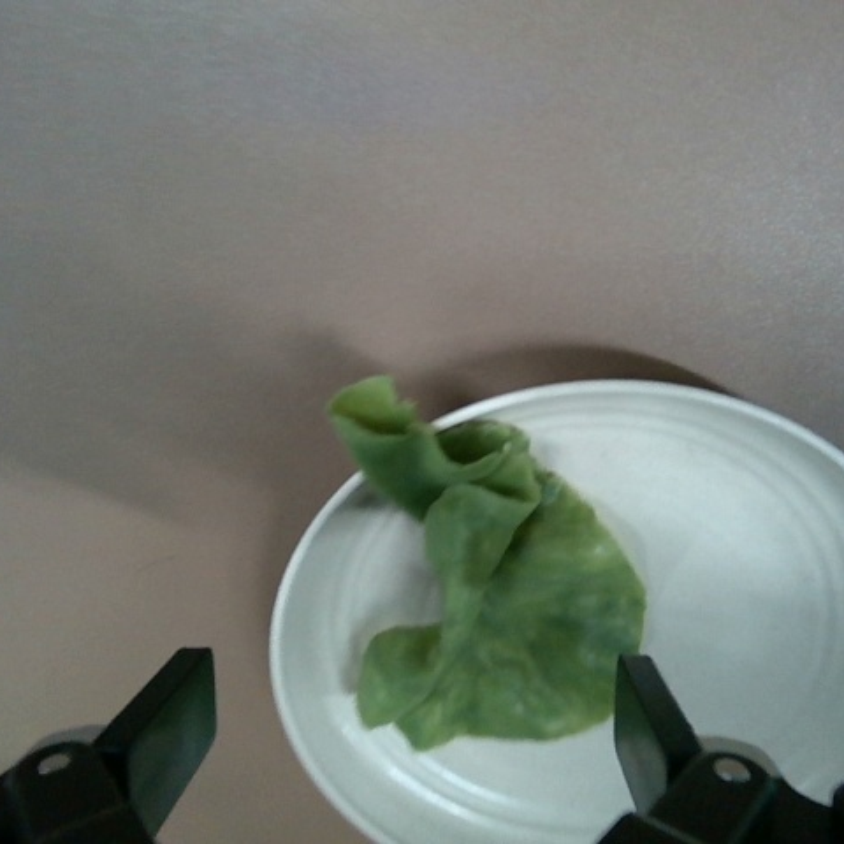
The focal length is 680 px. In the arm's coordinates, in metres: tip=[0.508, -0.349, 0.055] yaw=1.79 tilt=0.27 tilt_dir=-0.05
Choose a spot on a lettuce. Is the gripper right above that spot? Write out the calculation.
Lettuce: at (500, 596)
Spot straight below the gripper: (431, 606)
Gap right in the picture ≈ 0.019 m
Gap up in the picture ≈ -0.002 m
Picture right, in the arm's axes = (cos(yaw), sin(yaw)) = (cos(1.79), sin(1.79)) = (-0.217, 0.976)
Picture up, in the arm's axes = (-sin(yaw), cos(yaw)) = (-0.976, -0.217)
Move = gap right × picture right + gap up × picture up = 0.019 × (-0.217, 0.976) + (-0.002) × (-0.976, -0.217) = (-0.002, 0.019) m
Goal = tip + move = (0.508, -0.349) + (-0.002, 0.019) = (0.506, -0.330) m
Length of the move = √((-0.002)² + 0.019²) = 0.019 m
Lined up (within 0.02 m)? 0.019 < 0.02, so yes
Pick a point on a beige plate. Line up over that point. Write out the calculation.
Beige plate: at (804, 579)
Spot straight below the gripper: (431, 606)
Gap right in the picture ≈ 0.111 m
Gap up in the picture ≈ 0.001 m
Picture right, in the arm's axes = (cos(yaw), sin(yaw)) = (cos(1.79), sin(1.79)) = (-0.217, 0.976)
Picture up, in the arm's axes = (-sin(yaw), cos(yaw)) = (-0.976, -0.217)
Move = gap right × picture right + gap up × picture up = 0.111 × (-0.217, 0.976) + 0.001 × (-0.976, -0.217) = (-0.025, 0.108) m
Goal = tip + move = (0.508, -0.349) + (-0.025, 0.108) = (0.483, -0.241) m
Length of the move = √((-0.025)² + 0.108²) = 0.111 m
Lined up before the move (within 0.02 m)? 0.111 ≥ 0.02, so no
